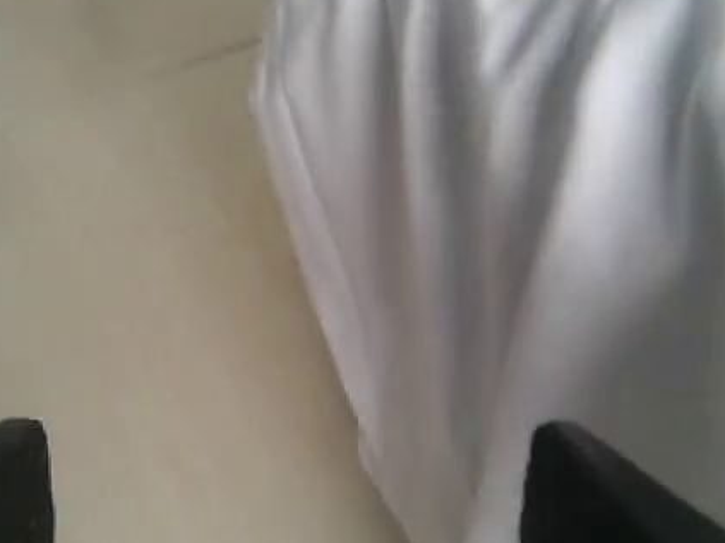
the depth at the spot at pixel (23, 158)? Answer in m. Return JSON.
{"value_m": 0.783}
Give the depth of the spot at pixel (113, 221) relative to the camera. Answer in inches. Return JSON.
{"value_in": 27.5}
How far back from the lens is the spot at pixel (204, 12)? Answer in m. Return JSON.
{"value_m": 0.947}
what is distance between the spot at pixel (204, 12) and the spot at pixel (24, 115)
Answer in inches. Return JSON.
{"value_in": 9.5}
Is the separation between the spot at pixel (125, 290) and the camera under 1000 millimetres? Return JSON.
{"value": true}
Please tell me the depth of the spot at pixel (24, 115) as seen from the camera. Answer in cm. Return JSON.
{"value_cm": 83.7}
